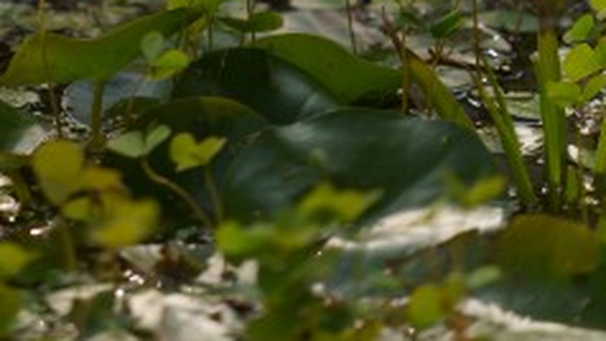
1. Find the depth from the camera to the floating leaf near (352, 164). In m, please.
1.29
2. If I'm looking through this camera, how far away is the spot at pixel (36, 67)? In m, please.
1.38
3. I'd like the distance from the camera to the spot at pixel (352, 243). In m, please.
1.26
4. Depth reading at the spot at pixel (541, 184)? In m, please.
1.35
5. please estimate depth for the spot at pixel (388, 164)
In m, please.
1.29
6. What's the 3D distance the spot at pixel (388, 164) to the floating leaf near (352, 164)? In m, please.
0.01
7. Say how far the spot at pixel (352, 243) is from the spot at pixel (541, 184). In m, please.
0.11
